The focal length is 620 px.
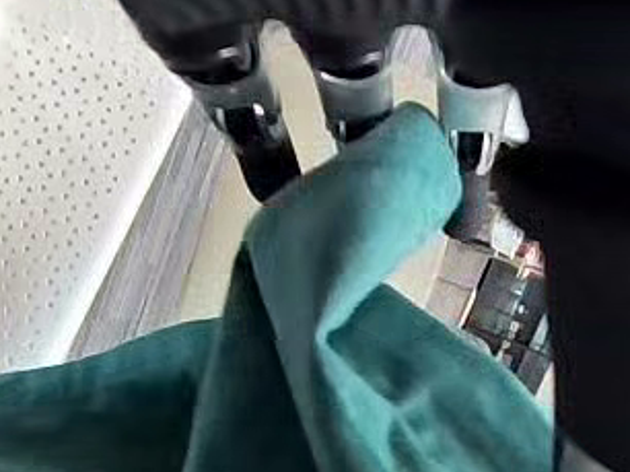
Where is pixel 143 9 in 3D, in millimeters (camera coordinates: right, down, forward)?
(-23, -31, 103)

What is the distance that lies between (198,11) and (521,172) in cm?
5.6

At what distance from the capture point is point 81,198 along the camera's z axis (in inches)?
17.61

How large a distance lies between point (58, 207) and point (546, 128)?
0.43 metres

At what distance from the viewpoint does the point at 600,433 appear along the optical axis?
0.06 m

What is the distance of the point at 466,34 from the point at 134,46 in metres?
0.41

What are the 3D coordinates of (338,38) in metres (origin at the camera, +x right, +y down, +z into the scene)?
(0.005, -0.036, 0.125)

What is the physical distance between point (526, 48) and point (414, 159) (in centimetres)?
7.8

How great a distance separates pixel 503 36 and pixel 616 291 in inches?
0.98

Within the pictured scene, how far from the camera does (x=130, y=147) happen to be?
443 millimetres

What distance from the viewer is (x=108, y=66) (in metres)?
0.45

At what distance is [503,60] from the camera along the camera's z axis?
0.06 metres

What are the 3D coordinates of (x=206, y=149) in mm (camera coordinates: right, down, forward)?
(-76, -62, 510)

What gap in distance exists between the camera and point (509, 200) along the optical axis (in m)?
0.06

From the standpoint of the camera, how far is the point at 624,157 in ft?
0.16

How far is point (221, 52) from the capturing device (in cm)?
13.0

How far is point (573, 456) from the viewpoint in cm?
6.4
